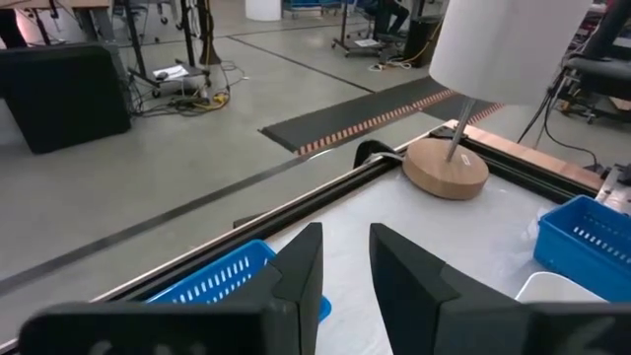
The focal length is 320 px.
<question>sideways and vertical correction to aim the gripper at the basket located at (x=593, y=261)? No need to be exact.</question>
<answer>Right 30 cm and down 15 cm.</answer>
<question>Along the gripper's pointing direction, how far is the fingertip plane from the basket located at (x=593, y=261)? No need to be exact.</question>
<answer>21 cm.</answer>
